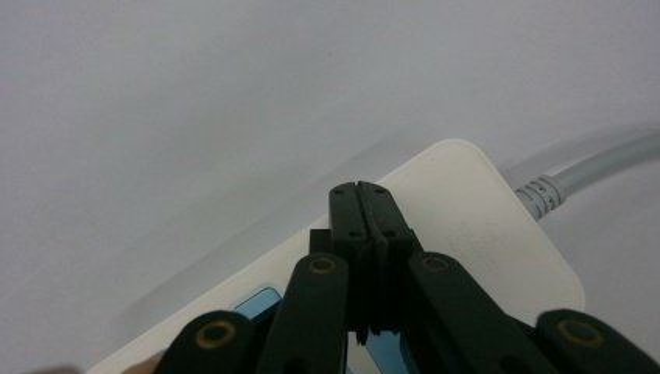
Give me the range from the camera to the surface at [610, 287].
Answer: 12.9 cm.
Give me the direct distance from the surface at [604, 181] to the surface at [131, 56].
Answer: 22.1 cm.
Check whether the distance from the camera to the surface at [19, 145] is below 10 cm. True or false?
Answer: False.
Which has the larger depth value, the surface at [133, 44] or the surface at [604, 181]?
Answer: The surface at [133, 44].
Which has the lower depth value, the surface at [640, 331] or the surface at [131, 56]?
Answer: The surface at [640, 331].
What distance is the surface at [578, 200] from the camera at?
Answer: 13.4 cm.
